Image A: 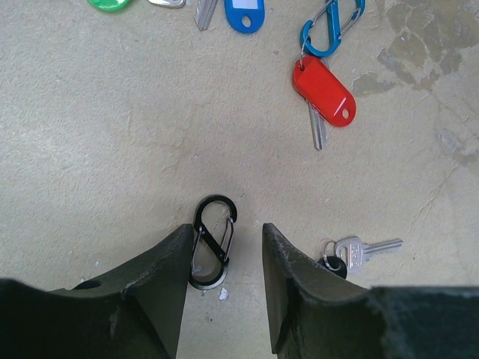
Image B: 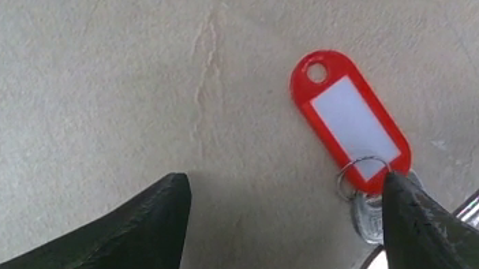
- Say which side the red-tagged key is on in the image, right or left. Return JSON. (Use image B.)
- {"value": "right"}
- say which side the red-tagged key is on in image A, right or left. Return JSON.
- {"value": "right"}
